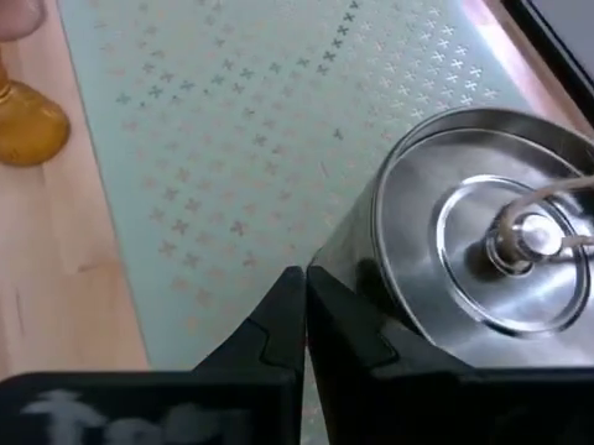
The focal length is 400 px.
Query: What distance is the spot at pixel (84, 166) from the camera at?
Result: I'd say 0.333 meters.
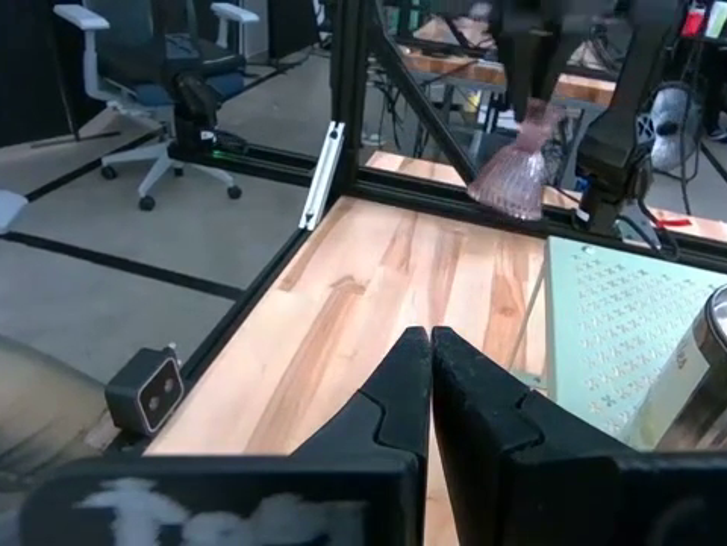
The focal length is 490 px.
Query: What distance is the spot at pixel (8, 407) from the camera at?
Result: I'd say 0.577 meters.
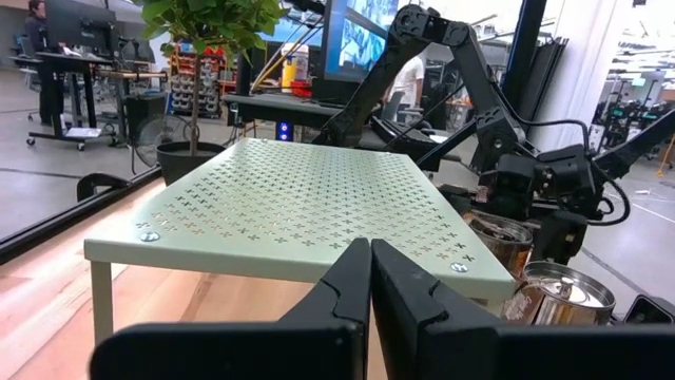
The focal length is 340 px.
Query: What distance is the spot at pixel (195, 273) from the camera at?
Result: I'd say 0.391 meters.
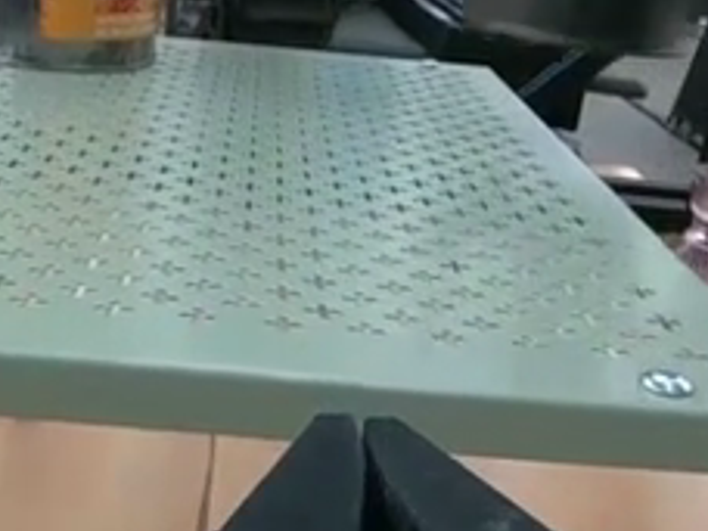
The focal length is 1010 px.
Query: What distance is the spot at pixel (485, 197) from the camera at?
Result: I'd say 0.278 meters.
